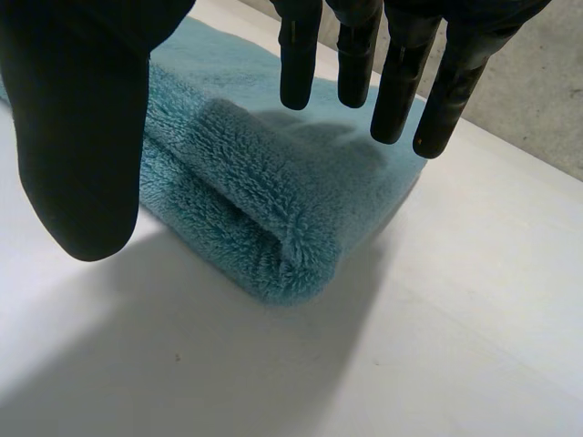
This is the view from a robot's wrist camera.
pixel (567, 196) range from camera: 20.0 inches.
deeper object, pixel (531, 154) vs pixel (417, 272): Pixel (531, 154).
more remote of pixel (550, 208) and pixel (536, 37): Pixel (536, 37).
